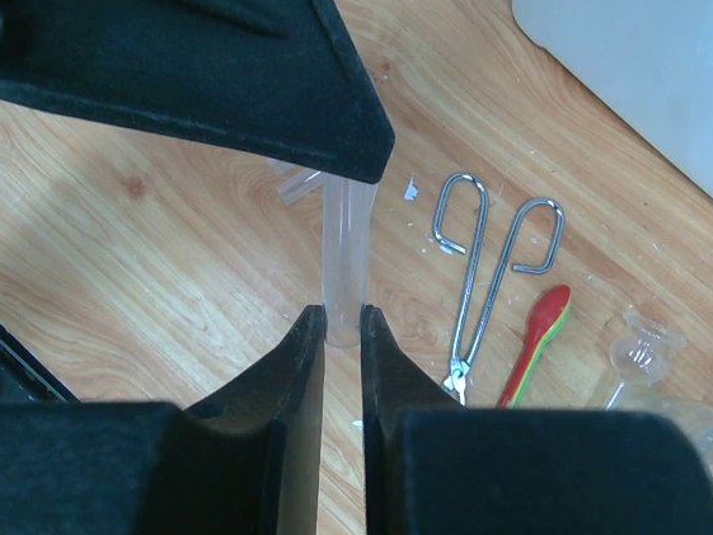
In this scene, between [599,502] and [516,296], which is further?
[516,296]

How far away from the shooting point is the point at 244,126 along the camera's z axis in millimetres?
97

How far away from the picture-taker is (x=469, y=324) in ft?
0.965

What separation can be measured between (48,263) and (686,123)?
14.98 inches

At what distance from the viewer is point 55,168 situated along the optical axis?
31.5 cm

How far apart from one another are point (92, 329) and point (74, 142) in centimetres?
12.1

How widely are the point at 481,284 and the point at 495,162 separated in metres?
0.078

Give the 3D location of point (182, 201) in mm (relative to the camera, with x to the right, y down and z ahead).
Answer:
(-109, -41, 310)

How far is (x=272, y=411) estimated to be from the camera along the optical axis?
74mm

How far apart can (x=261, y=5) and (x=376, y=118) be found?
0.032 m

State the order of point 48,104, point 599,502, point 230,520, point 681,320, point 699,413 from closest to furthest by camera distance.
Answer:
point 599,502 < point 230,520 < point 48,104 < point 699,413 < point 681,320

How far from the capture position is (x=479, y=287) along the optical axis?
0.297m

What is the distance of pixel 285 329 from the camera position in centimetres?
29.8

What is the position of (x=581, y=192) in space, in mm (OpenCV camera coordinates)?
(140, -47, 303)

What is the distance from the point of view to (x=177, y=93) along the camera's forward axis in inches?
3.56

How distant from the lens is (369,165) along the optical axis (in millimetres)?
110

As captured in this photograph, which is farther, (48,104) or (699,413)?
(699,413)
